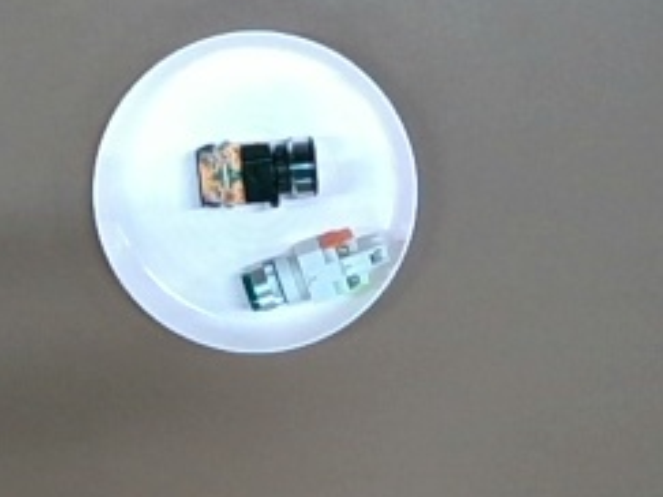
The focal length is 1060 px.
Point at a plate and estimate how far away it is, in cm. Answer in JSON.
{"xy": [162, 241], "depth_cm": 61.9}
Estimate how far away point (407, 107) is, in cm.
61.0
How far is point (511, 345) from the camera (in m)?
0.63
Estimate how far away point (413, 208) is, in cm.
60.7
